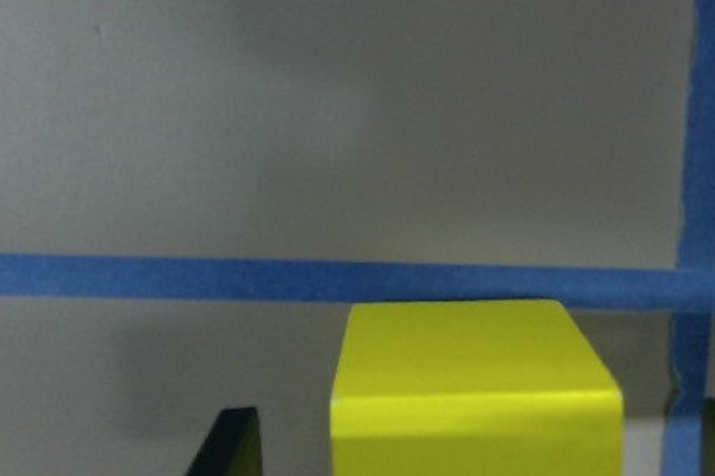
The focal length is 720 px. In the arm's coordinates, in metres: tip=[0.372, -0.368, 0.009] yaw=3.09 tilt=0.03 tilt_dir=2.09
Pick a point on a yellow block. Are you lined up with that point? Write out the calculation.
Yellow block: pixel (476, 409)
Spot straight below the gripper: (470, 394)
Error right in the picture: about -0.004 m
Error up in the picture: about 0.023 m (measured in the arm's xy plane; from this camera angle, the point appears below the landing spot)
Picture right, in the arm's axes = (cos(yaw), sin(yaw)) = (cos(3.09), sin(3.09)) = (-0.999, 0.052)
Picture up, in the arm's axes = (-sin(yaw), cos(yaw)) = (-0.052, -0.999)
Move = error right * picture right + error up * picture up = -0.004 * (-0.999, 0.052) + 0.023 * (-0.052, -0.999) = (0.003, -0.023) m
Goal = tip + move = (0.372, -0.368) + (0.003, -0.023) = (0.375, -0.391) m
Length of the move = sqrt(0.003^2 + (-0.023)^2) = 0.023 m
Lined up (within 0.02 m)? 0.023 >= 0.02, so no
